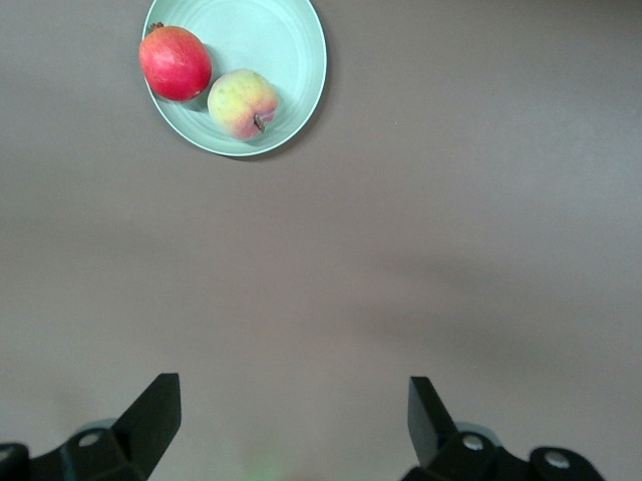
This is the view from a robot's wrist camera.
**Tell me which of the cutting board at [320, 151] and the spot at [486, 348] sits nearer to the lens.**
There isn't a cutting board in this view.

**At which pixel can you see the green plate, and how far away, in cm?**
[281, 51], 49cm

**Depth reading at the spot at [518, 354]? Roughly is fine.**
around 57cm

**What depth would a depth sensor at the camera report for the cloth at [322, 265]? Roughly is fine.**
I can't tell, because I don't see any cloth.

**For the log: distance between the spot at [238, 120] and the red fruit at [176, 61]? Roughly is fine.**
around 9cm

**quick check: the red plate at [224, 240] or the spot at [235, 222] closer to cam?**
I can't answer that: there isn't a red plate in the photo.

